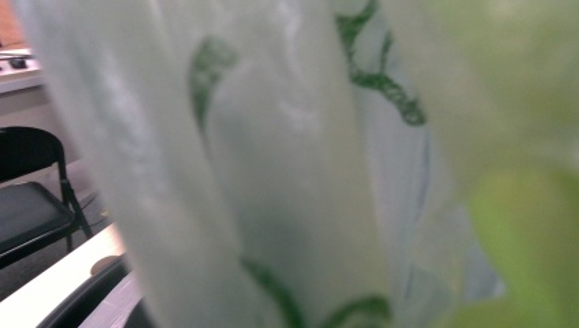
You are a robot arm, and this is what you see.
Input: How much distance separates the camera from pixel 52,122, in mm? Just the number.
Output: 1440
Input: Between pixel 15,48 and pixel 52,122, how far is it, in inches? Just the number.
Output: 22.9
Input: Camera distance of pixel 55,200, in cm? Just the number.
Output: 103.7
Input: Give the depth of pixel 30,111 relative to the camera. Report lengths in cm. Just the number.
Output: 134.8
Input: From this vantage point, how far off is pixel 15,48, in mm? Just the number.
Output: 1623
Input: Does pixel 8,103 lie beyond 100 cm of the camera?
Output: Yes
